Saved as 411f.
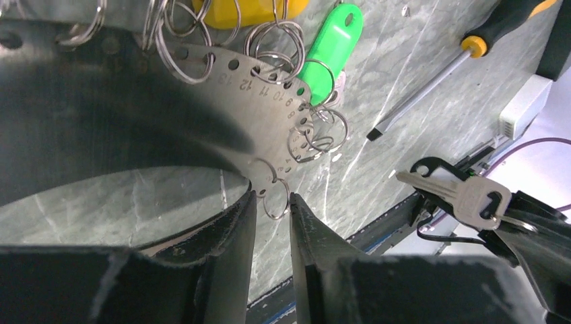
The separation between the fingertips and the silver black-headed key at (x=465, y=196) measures 96 mm.
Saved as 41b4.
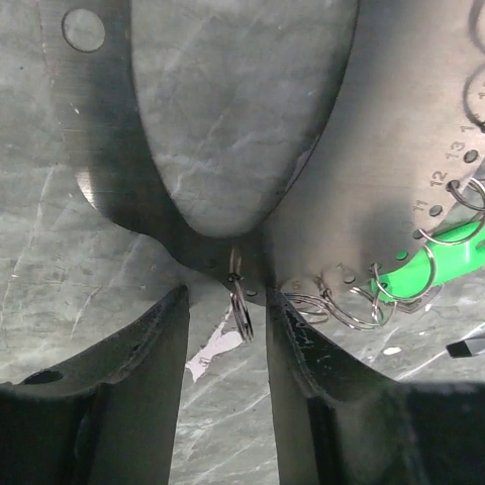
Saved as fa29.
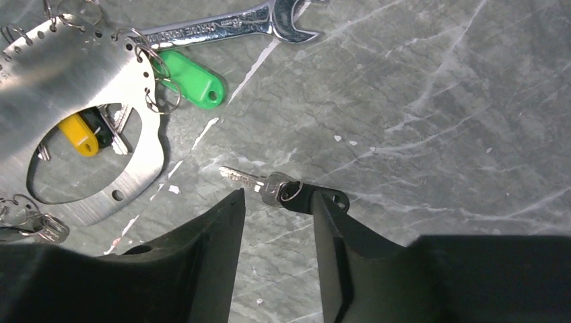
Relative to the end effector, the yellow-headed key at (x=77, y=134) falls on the left.
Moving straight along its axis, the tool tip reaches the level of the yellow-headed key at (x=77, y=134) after 59 mm.
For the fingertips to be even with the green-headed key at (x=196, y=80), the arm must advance 74 mm.
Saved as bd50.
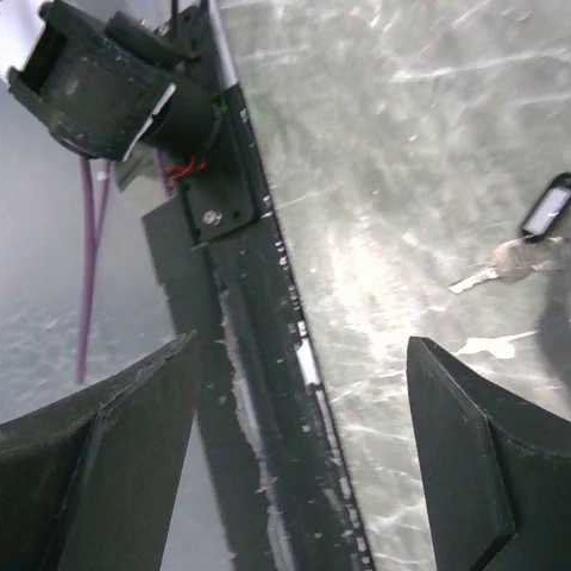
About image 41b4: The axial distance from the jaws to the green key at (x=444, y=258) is 15 mm.
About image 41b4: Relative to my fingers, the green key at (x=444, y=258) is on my right.
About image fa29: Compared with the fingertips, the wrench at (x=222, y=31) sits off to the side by 35 mm to the left.
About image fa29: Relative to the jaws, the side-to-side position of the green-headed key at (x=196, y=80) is 54 mm to the left.
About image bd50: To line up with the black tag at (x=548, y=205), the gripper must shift right.
